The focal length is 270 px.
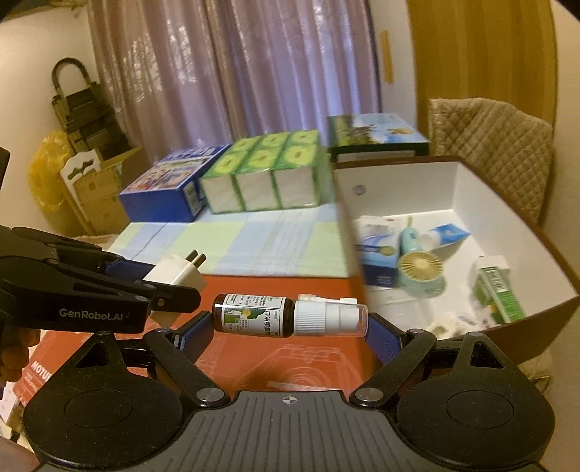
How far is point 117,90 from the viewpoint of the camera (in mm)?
1439

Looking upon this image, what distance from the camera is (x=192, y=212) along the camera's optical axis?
0.590 m

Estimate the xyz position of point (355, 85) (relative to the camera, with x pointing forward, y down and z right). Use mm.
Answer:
(1278, -920, 368)

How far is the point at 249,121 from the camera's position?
1487mm

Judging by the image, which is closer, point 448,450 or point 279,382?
point 448,450

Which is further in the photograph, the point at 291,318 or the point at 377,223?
the point at 377,223

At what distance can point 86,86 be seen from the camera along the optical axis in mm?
1329

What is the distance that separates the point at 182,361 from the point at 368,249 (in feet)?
1.073

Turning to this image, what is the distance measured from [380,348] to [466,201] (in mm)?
426

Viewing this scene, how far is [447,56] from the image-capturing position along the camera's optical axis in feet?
1.528

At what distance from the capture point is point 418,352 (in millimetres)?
75

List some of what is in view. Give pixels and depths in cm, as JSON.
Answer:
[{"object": "quilted chair", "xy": [497, 145], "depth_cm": 52.3}, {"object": "green-and-white carton", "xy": [500, 294], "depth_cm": 23.8}, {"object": "small teal fan", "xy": [421, 269], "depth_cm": 32.6}, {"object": "box", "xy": [522, 232], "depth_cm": 25.4}, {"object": "blue carton", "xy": [377, 247], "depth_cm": 36.4}, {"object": "dark spray bottle", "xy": [286, 316], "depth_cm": 12.8}]

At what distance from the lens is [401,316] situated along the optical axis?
12.44 inches

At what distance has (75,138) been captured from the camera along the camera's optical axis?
50.01 inches

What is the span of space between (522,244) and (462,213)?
17.9cm

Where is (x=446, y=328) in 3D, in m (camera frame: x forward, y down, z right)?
(0.260, 0.086, 0.176)

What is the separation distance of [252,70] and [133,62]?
0.884m

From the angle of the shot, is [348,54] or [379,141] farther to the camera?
[348,54]
